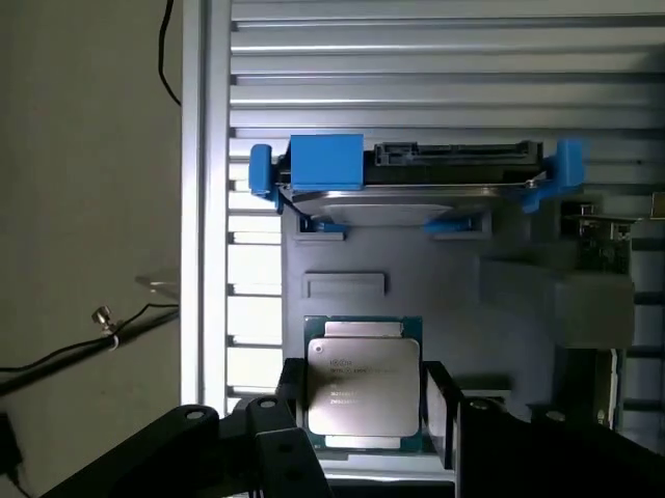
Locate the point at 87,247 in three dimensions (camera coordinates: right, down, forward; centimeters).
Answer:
(-71.6, -1.8, 118.9)

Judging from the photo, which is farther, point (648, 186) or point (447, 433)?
point (648, 186)

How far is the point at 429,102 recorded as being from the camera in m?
0.298

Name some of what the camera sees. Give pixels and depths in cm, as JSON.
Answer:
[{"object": "cpu", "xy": [364, 387], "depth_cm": 14.2}, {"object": "grey holder", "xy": [415, 280], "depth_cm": 29.4}, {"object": "blue-framed hard drive", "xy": [410, 185], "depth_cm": 14.8}]

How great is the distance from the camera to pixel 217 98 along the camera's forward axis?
1.009 feet

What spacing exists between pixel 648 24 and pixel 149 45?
1.240m

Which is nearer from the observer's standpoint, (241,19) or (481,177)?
(481,177)

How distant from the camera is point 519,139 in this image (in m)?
0.294

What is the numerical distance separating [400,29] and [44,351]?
4.488 ft

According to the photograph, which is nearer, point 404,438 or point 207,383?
point 404,438

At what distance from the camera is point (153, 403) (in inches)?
46.34

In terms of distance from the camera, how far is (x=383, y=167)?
14.8 centimetres

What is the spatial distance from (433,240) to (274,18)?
20.4cm

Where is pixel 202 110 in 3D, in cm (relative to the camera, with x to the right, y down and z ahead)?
(-9.9, -10.9, 31.0)

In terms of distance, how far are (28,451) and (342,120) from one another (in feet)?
4.820

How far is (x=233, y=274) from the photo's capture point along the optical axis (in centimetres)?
31.1

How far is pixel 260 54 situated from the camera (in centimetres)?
30.6

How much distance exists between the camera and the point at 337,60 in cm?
30.2
